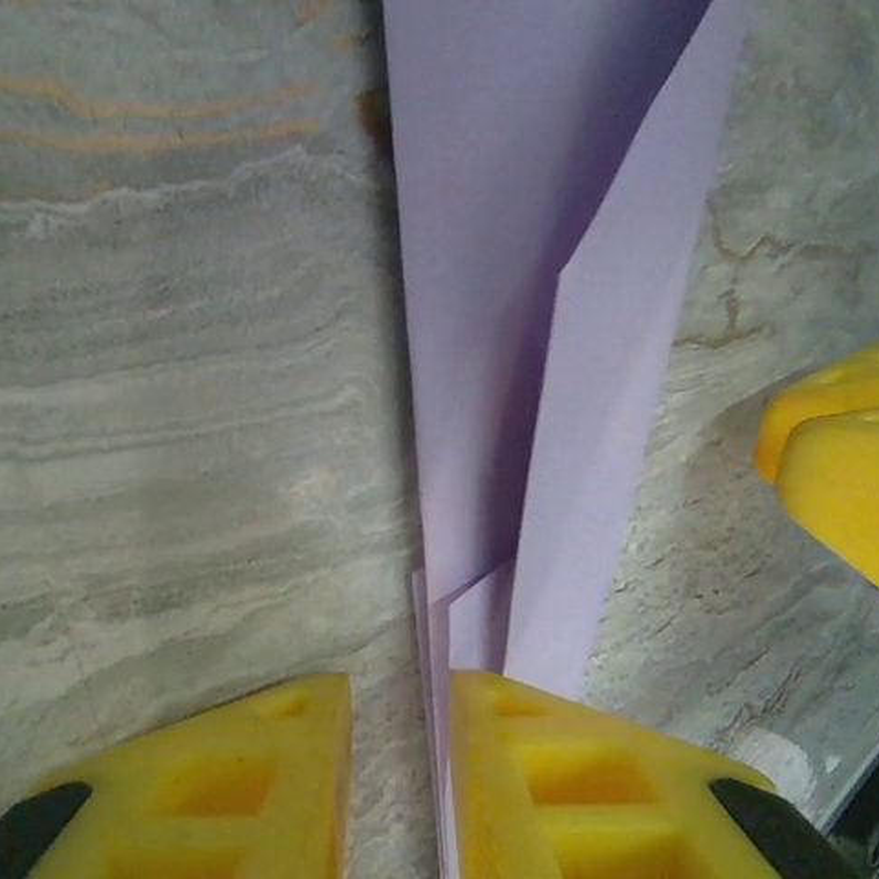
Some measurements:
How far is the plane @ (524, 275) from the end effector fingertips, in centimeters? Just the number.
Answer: 6.1
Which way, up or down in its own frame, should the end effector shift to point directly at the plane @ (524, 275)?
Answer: up
